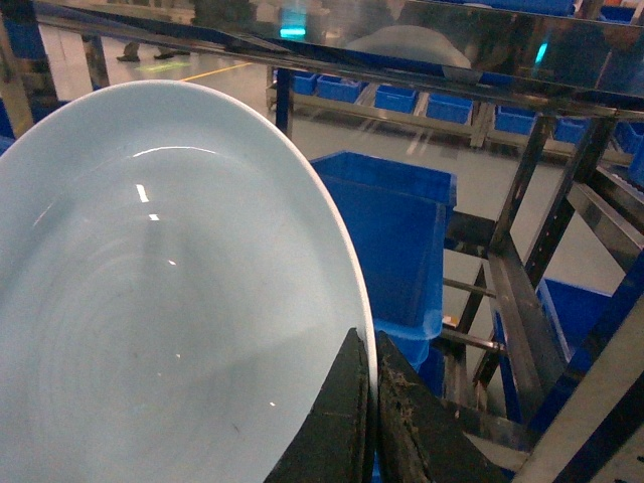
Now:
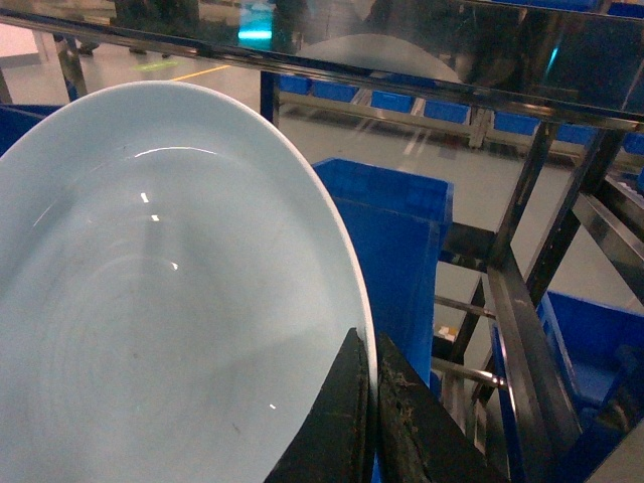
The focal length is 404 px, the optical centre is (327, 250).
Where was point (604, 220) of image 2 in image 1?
[597, 207]
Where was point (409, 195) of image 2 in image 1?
[414, 187]
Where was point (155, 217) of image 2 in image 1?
moved
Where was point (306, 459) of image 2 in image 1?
on the gripper
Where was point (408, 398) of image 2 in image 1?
on the gripper
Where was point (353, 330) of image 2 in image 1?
on the gripper
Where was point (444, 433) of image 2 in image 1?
on the gripper
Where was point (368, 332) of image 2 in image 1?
on the gripper
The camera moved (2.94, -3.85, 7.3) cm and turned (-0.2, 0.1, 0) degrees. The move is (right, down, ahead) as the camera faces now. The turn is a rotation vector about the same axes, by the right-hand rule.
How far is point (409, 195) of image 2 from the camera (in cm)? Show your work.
Same point in image 1: (414, 187)
Lens distortion: small
With the camera's turn undone = (414, 187) rotated by (0.2, -0.1, 0) degrees = (413, 186)
Disparity in y = 186 - 195 = -9 px, too small to triangulate
Depth ≈ 108.6 cm
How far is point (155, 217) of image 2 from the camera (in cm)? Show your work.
Same point in image 1: it moved, so can't triangulate
Depth ≈ 14.1 cm
